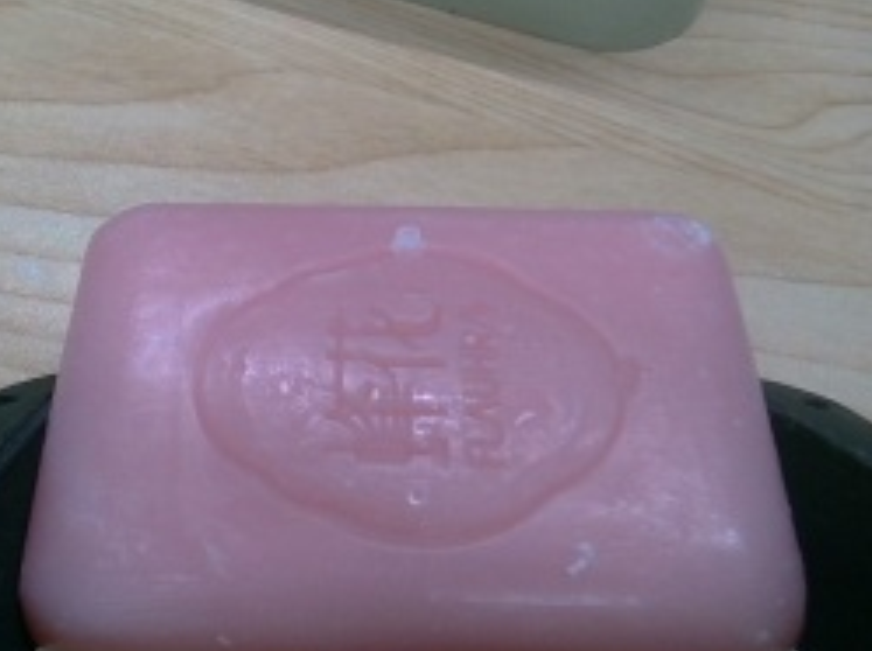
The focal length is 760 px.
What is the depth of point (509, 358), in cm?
7.4
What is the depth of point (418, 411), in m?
0.072
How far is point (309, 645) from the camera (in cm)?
6.6
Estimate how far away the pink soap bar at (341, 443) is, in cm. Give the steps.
Physical span: about 7.0 cm
Edge pixels: (45, 438), (770, 451)
Apparent span = sqrt((770 - 45)^2 + (451 - 438)^2) = 725 px
Distance = focal length * physical span / apparent span = 760 * 7.0 / 725 = 7.3 cm
